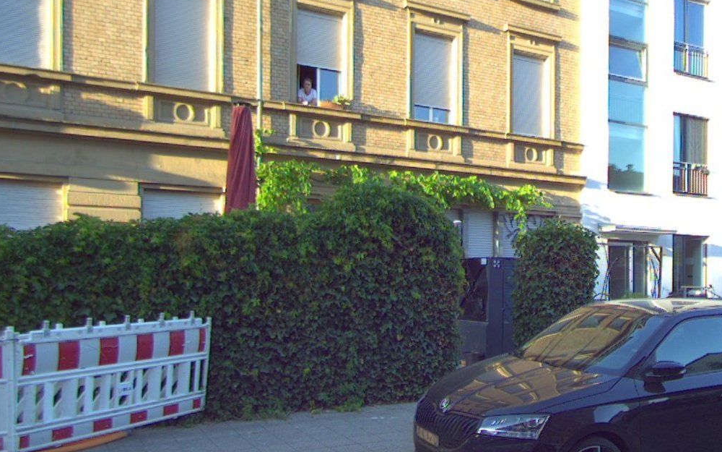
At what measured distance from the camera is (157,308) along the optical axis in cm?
741

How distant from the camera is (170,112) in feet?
49.2

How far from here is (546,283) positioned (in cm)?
996

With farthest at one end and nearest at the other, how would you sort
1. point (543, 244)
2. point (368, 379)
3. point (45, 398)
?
point (543, 244) → point (368, 379) → point (45, 398)

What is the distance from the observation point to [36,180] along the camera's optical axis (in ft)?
46.6

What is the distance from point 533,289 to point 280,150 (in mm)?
7552

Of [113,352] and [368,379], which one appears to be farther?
[368,379]

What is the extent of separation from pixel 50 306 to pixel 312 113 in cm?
955

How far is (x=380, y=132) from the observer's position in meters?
16.8

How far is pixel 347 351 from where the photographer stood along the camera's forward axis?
8.61 m

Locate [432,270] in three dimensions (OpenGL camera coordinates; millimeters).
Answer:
(935, -557, -9173)

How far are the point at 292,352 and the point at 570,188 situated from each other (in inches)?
500

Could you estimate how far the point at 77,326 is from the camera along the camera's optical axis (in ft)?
21.9

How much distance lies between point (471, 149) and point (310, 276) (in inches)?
403

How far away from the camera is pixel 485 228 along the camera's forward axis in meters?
18.2

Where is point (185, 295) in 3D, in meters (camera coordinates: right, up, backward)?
(-1.88, -0.74, -7.98)

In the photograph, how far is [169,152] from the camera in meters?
14.9

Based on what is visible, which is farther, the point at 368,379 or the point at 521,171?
the point at 521,171

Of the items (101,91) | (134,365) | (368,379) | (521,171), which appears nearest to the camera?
(134,365)

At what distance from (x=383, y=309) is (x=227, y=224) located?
2.11m

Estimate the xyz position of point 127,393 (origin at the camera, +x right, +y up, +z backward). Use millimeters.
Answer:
(-2242, -1570, -7178)

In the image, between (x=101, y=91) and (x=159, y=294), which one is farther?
(x=101, y=91)

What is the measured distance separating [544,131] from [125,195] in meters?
10.6
